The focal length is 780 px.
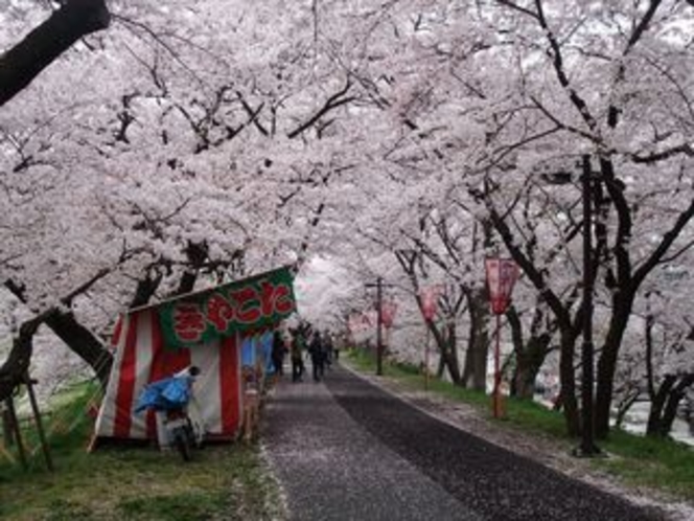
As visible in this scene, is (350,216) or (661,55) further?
(350,216)

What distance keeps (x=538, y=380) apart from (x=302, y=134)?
46.4m

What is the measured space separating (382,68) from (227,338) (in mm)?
5836

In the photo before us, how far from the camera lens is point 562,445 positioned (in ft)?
45.6

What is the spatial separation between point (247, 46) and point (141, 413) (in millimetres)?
10519

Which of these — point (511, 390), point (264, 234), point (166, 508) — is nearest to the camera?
point (166, 508)

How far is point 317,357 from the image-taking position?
32.4 m

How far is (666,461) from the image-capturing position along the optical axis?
12430 millimetres

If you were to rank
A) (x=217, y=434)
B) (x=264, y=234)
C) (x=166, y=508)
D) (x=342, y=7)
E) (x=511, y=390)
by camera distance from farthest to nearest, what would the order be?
1. (x=511, y=390)
2. (x=264, y=234)
3. (x=217, y=434)
4. (x=342, y=7)
5. (x=166, y=508)

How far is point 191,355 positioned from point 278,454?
8.40 ft

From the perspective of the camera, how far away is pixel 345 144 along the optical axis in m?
22.8

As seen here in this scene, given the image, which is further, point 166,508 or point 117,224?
point 117,224

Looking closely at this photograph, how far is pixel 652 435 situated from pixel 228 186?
11019mm

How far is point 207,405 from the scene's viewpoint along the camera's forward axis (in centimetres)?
1355

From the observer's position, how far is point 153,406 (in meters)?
12.0

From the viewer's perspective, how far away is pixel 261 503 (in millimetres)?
8852

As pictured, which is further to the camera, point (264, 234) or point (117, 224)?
point (264, 234)

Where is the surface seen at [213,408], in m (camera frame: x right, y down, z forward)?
(-2.33, 2.59, 13.58)

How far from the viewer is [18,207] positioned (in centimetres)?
1198

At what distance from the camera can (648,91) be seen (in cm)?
1151

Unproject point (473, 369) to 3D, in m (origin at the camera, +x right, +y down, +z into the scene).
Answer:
(4.76, 4.10, 29.09)

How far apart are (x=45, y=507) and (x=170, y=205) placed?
22.5ft

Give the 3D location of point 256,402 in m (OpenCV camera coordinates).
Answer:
(-1.85, 2.90, 15.86)
